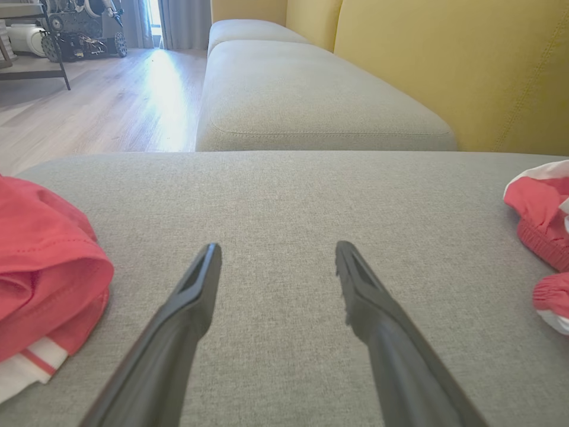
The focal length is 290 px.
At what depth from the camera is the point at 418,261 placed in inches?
8.87

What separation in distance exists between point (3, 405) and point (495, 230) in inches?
14.43

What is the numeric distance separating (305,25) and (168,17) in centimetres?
200.5

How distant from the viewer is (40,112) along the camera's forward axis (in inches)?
57.22

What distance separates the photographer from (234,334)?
0.555ft

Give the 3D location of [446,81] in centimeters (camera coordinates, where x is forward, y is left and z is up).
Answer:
(72.9, -40.0, 32.7)

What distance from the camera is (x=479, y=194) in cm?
31.3

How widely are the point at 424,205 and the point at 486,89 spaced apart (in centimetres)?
50.8

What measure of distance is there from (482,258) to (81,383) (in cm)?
28.6

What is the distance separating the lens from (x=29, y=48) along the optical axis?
2509 millimetres

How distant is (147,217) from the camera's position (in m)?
0.252

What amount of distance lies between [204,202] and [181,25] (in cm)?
364.9

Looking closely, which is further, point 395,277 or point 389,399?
point 395,277

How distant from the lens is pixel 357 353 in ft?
0.543

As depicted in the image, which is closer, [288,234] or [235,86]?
[288,234]

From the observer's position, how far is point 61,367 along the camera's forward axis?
14.7cm

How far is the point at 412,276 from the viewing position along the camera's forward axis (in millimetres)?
213

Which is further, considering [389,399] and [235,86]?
[235,86]

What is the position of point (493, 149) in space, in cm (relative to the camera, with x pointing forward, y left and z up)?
(62.7, -44.8, 13.8)

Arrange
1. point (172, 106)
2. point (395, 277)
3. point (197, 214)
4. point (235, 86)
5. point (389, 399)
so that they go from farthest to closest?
1. point (172, 106)
2. point (235, 86)
3. point (197, 214)
4. point (395, 277)
5. point (389, 399)

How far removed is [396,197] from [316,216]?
95 mm

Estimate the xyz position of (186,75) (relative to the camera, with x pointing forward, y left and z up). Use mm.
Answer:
(2297, 771, 1096)

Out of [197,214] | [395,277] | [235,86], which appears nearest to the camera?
[395,277]
